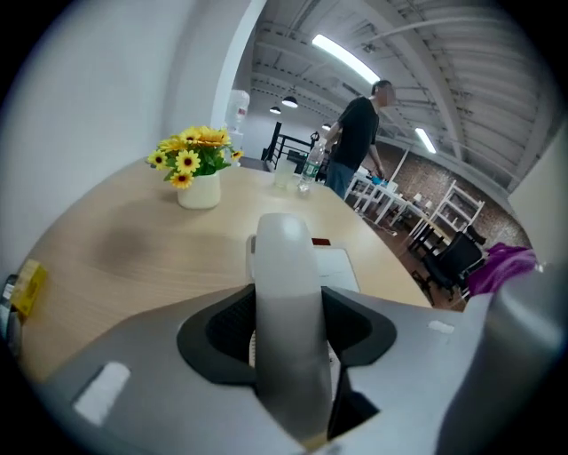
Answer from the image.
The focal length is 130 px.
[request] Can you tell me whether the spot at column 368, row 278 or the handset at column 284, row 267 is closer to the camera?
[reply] handset at column 284, row 267
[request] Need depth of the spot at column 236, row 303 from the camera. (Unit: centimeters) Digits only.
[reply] 6.5
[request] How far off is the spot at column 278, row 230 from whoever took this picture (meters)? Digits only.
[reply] 0.107
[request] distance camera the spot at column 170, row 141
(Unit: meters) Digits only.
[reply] 0.184
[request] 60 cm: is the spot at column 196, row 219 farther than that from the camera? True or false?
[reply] False
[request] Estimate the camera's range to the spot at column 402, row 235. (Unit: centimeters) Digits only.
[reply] 301.4
